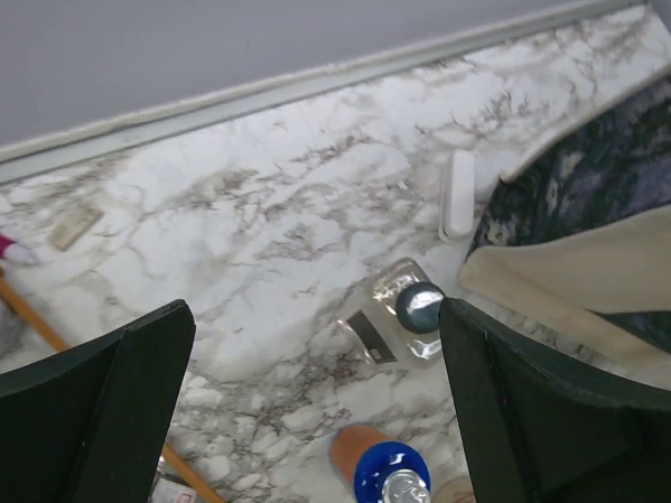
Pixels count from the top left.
nearest pick (point (586, 464), point (376, 49)) = point (586, 464)
point (11, 379) to point (383, 38) straight line (cm) = 57.3
sensor-to-point (339, 297) distance (cm) = 47.4
farthest of point (636, 387) and point (383, 38) = point (383, 38)
